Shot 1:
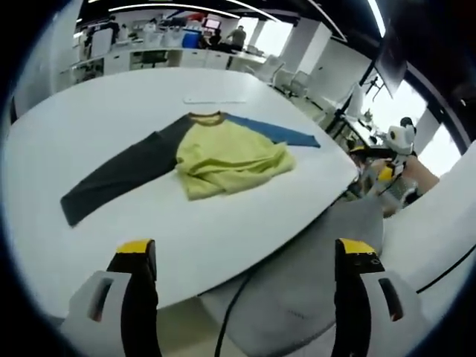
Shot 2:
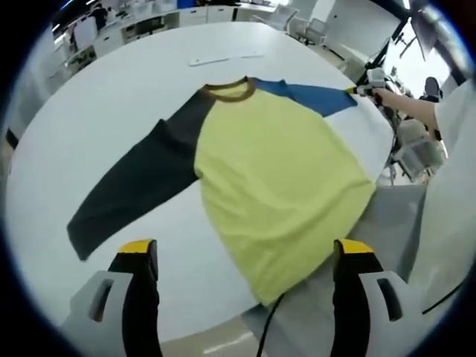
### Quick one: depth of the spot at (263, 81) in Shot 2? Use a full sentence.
From the lens, the spot at (263, 81) in Shot 2 is about 38 centimeters away.

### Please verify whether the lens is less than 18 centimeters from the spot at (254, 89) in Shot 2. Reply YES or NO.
NO

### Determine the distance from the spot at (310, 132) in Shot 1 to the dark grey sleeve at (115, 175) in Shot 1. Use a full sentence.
The direct distance between the spot at (310, 132) in Shot 1 and the dark grey sleeve at (115, 175) in Shot 1 works out to 81 centimeters.

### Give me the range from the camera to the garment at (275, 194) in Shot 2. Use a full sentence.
The depth at the garment at (275, 194) in Shot 2 is 26 centimeters.

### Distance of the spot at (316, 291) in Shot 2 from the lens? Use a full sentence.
From the look of it, the spot at (316, 291) in Shot 2 is 20 centimeters from the camera.

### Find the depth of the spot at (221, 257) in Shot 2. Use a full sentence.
The distance between the lens and the spot at (221, 257) in Shot 2 is 21 centimeters.

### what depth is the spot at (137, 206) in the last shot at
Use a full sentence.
The spot at (137, 206) in the last shot is at a depth of 21 centimeters.

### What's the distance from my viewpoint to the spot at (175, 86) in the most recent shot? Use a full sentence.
The distance between the lens and the spot at (175, 86) in the most recent shot is 33 centimeters.

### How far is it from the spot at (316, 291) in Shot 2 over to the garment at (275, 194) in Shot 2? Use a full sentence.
Going straight from the spot at (316, 291) in Shot 2 to the garment at (275, 194) in Shot 2 covers 20 centimeters.

